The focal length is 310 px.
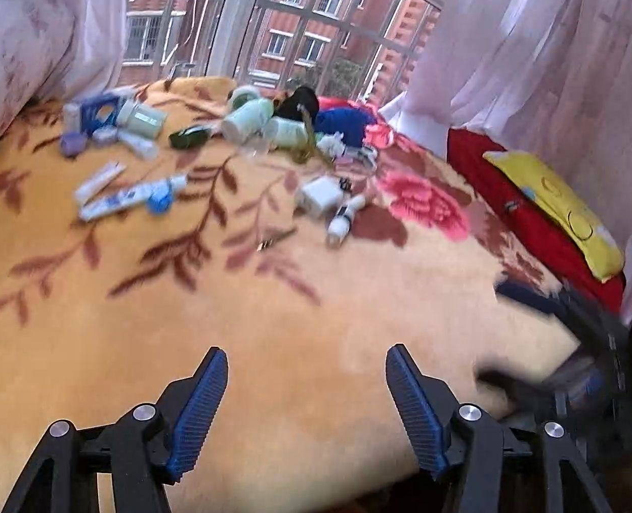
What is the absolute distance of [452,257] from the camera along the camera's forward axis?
41.6 centimetres

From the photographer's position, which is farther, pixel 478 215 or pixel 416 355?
pixel 478 215

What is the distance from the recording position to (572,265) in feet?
1.553

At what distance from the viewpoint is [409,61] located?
768mm

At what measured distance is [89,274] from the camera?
19.9cm

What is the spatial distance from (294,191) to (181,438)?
0.346m

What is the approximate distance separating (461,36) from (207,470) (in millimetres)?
826

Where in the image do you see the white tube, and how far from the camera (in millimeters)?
(124, 201), 258 millimeters

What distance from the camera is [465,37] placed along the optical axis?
521 millimetres

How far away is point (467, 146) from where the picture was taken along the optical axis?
2.253ft

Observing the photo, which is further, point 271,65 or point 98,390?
point 271,65

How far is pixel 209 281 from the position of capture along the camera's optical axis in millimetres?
238

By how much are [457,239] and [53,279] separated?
523 mm

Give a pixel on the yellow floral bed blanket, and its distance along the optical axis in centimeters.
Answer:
(256, 302), 23.5 centimeters

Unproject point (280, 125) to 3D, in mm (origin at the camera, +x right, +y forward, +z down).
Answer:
(-52, 440, -199)

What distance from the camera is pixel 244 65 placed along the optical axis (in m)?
0.666

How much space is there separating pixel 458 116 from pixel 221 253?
76.2 cm

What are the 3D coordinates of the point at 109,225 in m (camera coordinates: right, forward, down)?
(-0.192, 0.244, -0.032)

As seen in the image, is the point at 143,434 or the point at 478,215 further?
the point at 478,215
